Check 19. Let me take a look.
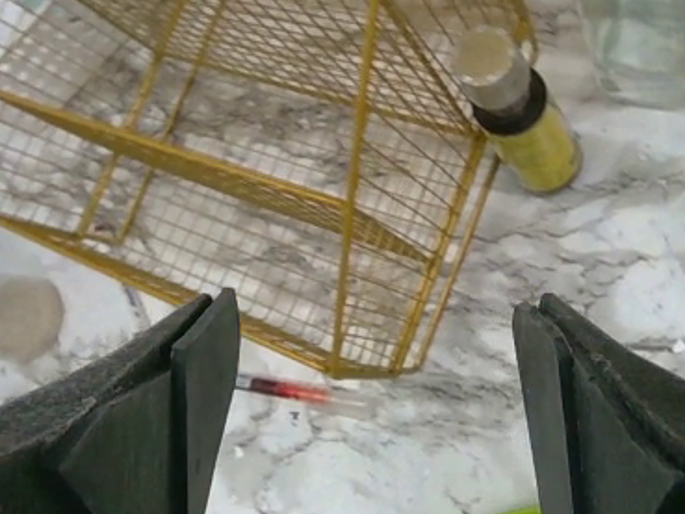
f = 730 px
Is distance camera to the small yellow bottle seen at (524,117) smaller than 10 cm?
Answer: No.
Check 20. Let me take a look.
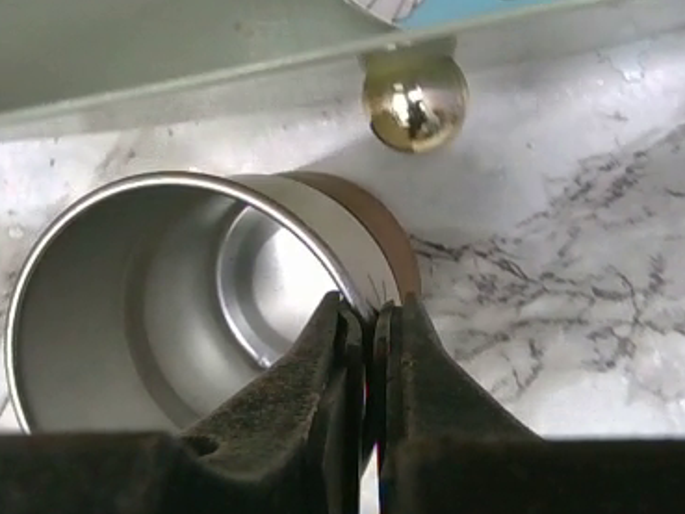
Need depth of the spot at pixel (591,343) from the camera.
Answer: 21.2 cm.
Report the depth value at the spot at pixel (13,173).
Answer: 25.0 cm, roughly.
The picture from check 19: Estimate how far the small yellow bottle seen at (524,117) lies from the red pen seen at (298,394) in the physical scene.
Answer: approx 23.2 cm
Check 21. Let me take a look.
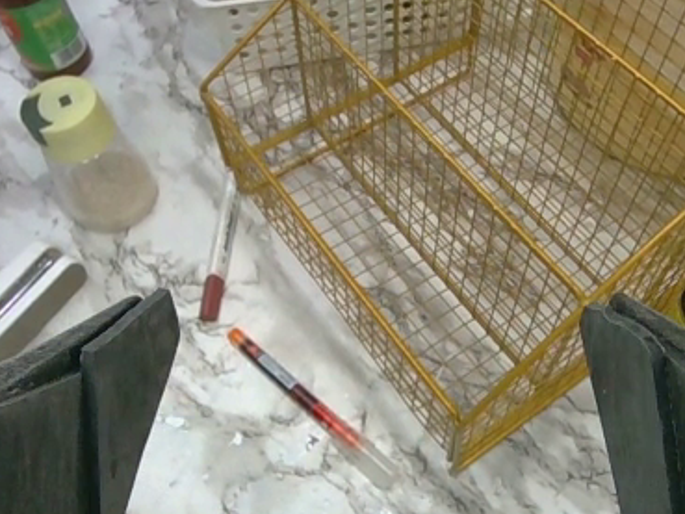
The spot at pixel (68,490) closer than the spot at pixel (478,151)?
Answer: Yes.
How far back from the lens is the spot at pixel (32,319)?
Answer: Looks like 49.6 cm.
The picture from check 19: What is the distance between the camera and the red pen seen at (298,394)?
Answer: About 46.5 cm.
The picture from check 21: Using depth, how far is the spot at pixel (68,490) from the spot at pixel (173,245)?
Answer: It's about 43.4 cm.
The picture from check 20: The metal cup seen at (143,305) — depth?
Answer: Approximately 18.9 cm.
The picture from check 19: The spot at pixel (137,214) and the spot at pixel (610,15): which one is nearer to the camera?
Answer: The spot at pixel (610,15), by the look of it.
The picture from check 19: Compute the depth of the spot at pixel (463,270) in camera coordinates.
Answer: About 43.9 cm from the camera.
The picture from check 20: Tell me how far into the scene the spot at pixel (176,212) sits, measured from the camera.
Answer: Maybe 18.3 cm.
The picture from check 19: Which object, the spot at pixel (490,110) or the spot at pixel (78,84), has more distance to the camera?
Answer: The spot at pixel (78,84) is deeper.
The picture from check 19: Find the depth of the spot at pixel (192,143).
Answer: I'd say 54.6 cm.
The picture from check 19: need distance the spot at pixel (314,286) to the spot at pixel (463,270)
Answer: The distance is about 10.1 cm.
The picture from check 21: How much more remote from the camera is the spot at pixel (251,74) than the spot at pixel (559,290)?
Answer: Looks like 11.9 cm.
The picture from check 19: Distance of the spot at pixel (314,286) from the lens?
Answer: Its depth is about 48.1 cm.
